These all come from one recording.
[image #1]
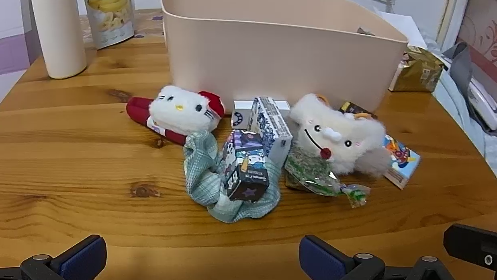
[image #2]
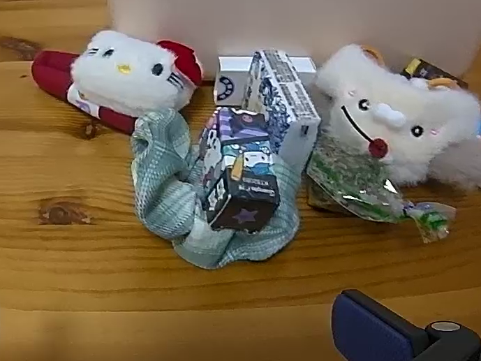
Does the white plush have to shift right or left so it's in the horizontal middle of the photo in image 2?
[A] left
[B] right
[A]
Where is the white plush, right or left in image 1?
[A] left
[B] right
[B]
